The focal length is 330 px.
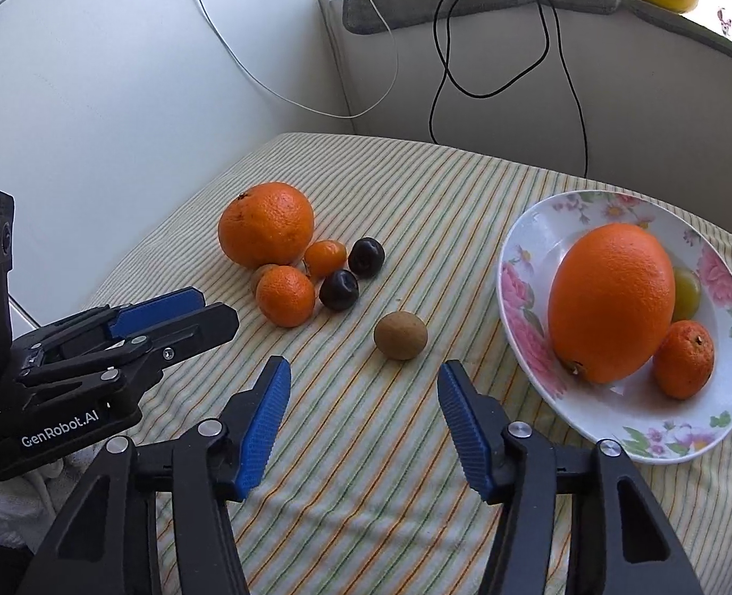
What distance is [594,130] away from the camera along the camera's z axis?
32.6 centimetres

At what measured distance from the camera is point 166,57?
0.851ft

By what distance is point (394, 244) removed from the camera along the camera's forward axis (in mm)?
229

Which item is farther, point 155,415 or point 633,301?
point 155,415

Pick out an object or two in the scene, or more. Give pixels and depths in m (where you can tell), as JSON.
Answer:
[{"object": "plate", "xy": [519, 287], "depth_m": 0.153}, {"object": "lone kiwi", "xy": [400, 339], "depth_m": 0.162}, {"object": "striped counter", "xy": [412, 478], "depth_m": 0.128}, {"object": "mandarin", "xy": [683, 367]}, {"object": "big orange", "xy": [267, 223], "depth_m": 0.208}]

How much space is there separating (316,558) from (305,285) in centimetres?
14.7

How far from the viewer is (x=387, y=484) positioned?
12.9cm

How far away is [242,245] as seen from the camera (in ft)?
0.699

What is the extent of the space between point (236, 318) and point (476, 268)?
0.145m

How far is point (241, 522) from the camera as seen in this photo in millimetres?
124

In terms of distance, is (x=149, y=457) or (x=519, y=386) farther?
(x=519, y=386)

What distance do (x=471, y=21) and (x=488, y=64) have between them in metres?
0.068

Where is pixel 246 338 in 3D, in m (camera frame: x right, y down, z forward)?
(-0.077, 0.027, 0.200)

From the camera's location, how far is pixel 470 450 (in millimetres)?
80

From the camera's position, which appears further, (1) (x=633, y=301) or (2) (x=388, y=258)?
(2) (x=388, y=258)

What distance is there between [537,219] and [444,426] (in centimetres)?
13.1

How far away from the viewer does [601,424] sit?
10.0cm

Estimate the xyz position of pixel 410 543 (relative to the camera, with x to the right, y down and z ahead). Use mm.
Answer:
(19, 103, 108)
